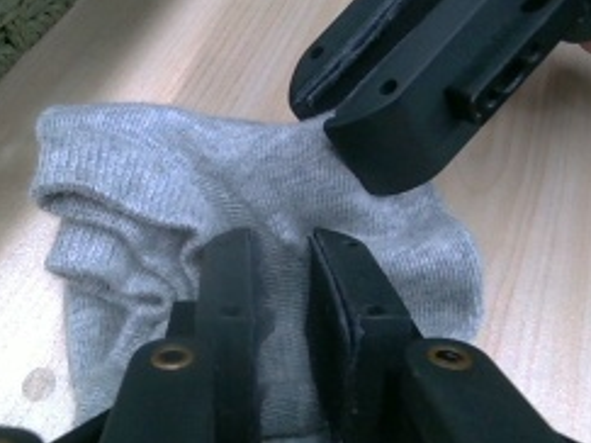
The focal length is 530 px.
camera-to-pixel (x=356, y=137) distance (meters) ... 0.09
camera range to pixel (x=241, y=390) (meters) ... 0.07
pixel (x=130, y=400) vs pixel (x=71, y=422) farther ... pixel (x=71, y=422)
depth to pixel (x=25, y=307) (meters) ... 0.10
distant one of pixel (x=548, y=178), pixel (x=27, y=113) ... pixel (x=548, y=178)
